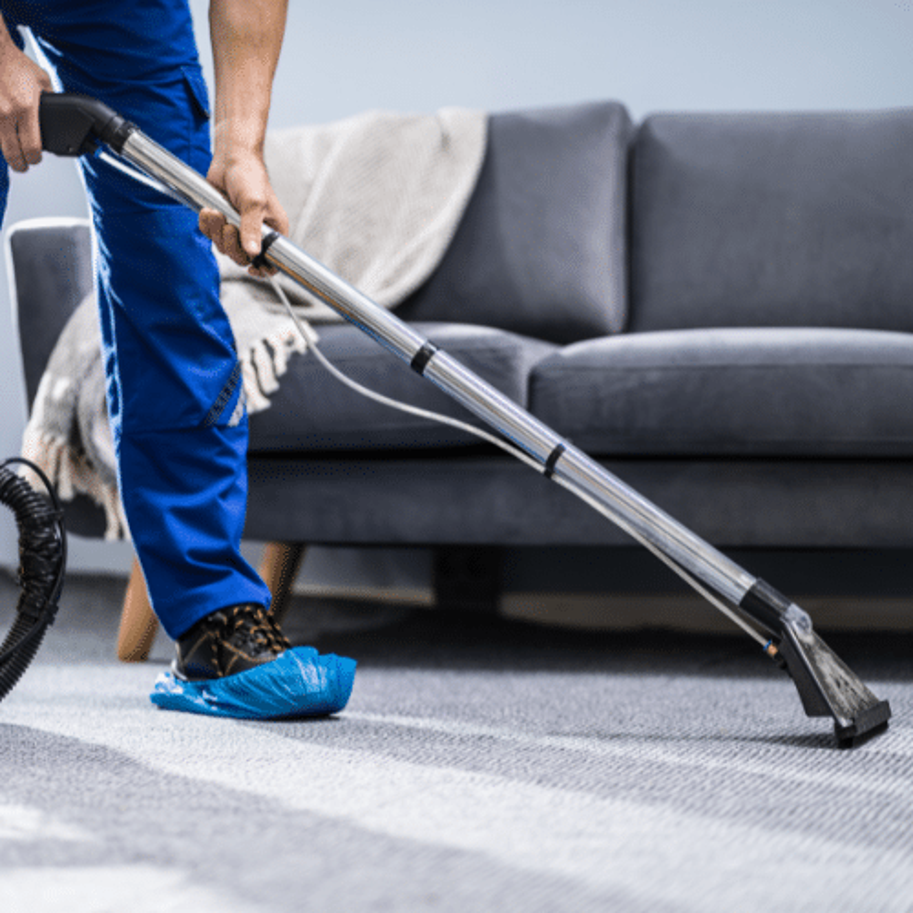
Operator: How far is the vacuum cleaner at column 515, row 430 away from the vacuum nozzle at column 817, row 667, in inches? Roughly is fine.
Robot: About 19 inches
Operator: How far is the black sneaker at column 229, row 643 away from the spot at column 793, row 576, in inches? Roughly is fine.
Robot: About 67 inches
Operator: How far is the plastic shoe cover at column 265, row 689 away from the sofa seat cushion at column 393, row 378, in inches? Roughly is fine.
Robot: About 29 inches
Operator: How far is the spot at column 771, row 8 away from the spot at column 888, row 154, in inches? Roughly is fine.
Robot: About 22 inches
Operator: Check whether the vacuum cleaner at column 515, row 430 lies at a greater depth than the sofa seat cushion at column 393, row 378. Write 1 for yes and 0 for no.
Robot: 0
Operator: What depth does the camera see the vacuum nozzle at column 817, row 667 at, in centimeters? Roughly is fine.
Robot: About 212 centimeters
